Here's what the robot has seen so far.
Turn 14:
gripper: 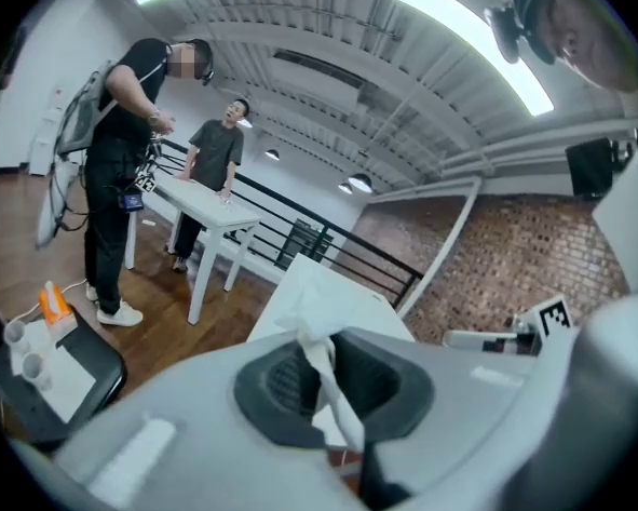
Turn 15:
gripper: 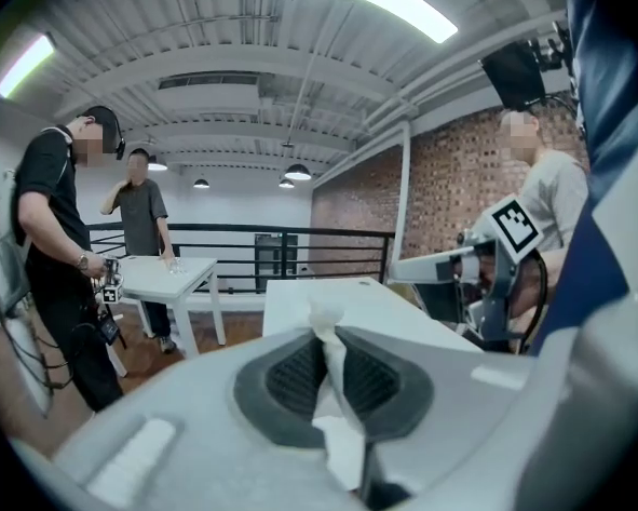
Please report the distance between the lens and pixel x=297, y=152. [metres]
In this image, the depth of pixel x=297, y=152 is roughly 3.88 metres.
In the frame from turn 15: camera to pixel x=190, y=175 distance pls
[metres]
The distance from the camera to pixel x=190, y=175 is 4.18 metres.
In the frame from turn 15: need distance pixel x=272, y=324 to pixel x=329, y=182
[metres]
A straight line from pixel x=272, y=324 to pixel x=329, y=182 would be 4.43 metres long.
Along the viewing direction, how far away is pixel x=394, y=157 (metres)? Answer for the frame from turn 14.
The depth of pixel x=394, y=157 is 2.80 metres.
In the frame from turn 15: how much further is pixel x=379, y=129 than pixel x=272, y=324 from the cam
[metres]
Compared with pixel x=272, y=324, pixel x=379, y=129 is farther from the lens by 1.64 metres.
